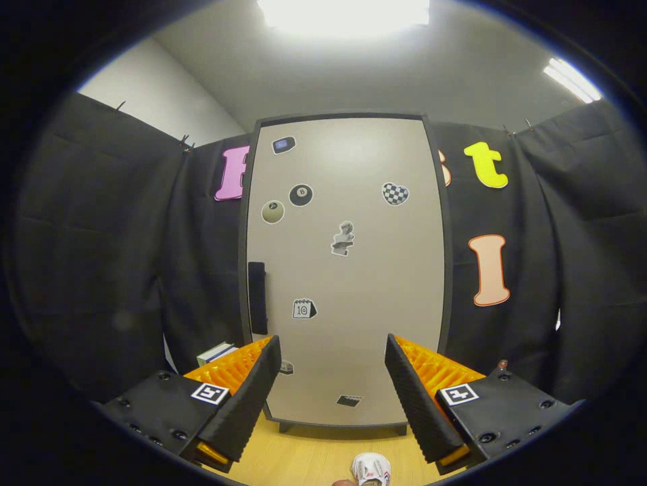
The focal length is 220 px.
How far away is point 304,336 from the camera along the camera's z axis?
36.7 cm

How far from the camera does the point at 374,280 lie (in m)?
0.358

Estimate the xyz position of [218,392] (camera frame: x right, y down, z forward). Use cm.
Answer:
(-4.5, 6.8, 6.2)

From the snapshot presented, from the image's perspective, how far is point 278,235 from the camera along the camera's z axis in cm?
39.0

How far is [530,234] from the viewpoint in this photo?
624 millimetres

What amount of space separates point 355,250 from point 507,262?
2.388ft

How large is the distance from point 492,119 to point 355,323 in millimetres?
2802

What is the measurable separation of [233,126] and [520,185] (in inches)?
109.58

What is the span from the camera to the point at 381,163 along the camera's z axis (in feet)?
1.238

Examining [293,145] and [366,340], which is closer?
[366,340]

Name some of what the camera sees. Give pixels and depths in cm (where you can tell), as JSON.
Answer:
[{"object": "bright ceiling light", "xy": [345, 13]}, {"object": "wooden desk", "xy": [307, 455]}, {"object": "dark vertical handle", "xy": [257, 298], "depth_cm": 37.5}, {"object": "small white shoe", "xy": [370, 468]}, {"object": "shoe cabinet door", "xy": [345, 271], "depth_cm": 36.7}]

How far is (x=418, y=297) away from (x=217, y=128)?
2.500 metres

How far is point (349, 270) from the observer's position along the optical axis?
1.199 ft

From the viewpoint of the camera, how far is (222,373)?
86mm

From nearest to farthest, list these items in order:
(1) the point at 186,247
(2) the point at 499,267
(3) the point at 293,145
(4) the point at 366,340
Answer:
1. (4) the point at 366,340
2. (3) the point at 293,145
3. (2) the point at 499,267
4. (1) the point at 186,247

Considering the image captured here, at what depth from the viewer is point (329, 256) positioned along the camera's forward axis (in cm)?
37.3

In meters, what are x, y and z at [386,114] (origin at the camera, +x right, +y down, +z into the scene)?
(0.128, -0.323, 0.390)

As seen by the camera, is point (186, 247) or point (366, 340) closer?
point (366, 340)
